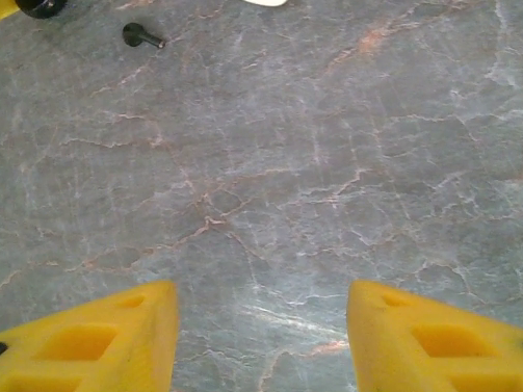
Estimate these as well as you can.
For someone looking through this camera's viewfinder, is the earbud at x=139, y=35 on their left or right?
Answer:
left
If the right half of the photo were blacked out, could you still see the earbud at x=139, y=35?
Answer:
yes
